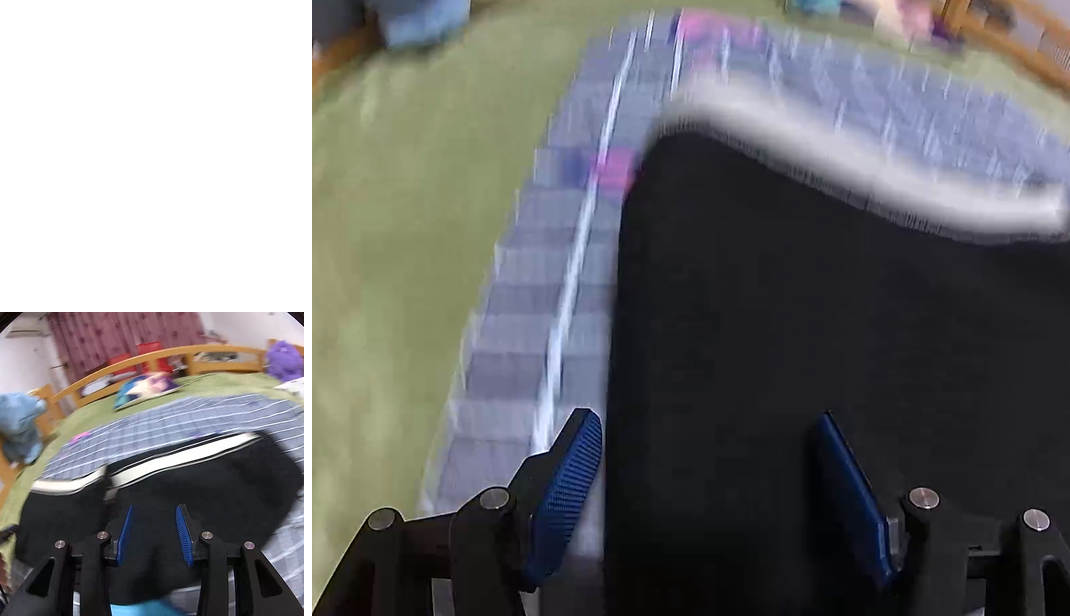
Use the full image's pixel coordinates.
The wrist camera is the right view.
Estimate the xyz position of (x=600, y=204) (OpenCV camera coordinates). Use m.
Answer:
(-0.048, -0.055, 0.211)

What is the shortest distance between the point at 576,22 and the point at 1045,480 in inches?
24.10

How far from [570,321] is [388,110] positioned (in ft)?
1.04

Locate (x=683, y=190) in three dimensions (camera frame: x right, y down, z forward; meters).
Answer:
(-0.004, -0.052, 0.178)

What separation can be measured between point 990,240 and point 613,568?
24.1 centimetres

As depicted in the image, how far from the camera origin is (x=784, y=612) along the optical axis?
0.298ft

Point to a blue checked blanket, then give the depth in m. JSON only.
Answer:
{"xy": [555, 274], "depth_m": 0.180}

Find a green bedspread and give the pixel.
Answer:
[325,247]

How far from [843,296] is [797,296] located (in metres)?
0.02

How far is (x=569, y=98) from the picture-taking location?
0.27m

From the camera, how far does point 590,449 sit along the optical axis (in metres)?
0.11

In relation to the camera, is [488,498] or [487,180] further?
[487,180]

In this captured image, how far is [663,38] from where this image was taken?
380 mm

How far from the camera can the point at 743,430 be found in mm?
123

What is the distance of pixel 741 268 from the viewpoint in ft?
0.52

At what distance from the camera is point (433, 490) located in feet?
0.38

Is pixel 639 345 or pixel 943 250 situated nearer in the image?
pixel 639 345

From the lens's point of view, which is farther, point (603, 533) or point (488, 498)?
point (603, 533)

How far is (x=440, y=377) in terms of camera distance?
14.3cm
